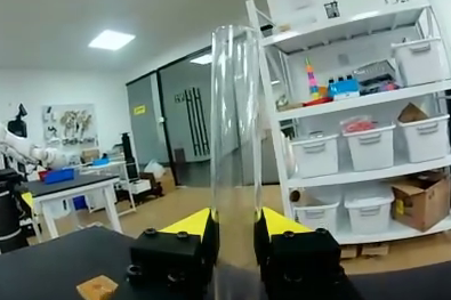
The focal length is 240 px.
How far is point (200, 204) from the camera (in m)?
2.982
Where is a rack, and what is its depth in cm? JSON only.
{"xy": [412, 19], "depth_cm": 124.1}
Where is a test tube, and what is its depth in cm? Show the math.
Location: (234, 71)
Edge pixels: (212, 198), (260, 198)
Size in pixels = 260 - 212 = 48 px
Physical size ~ 1.9 cm
Depth = focal length * physical size / size in pixels = 240 * 1.9 / 48 = 9.5 cm
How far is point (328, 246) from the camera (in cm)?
7.1
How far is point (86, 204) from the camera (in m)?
3.311
